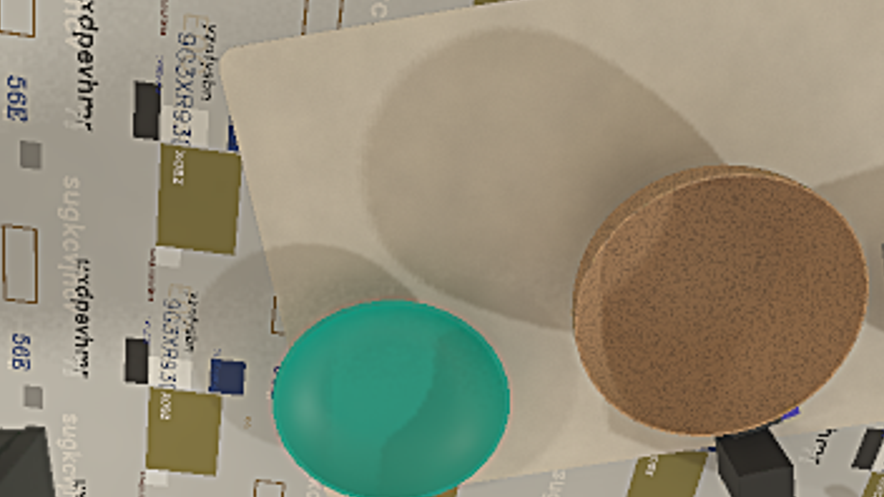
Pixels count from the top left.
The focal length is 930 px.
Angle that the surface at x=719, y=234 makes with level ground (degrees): 0
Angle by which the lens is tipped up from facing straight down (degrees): 23
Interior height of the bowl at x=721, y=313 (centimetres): 5.4
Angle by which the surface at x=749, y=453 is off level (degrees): 90
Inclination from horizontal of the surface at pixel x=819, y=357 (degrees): 81
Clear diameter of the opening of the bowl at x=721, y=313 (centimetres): 14.6
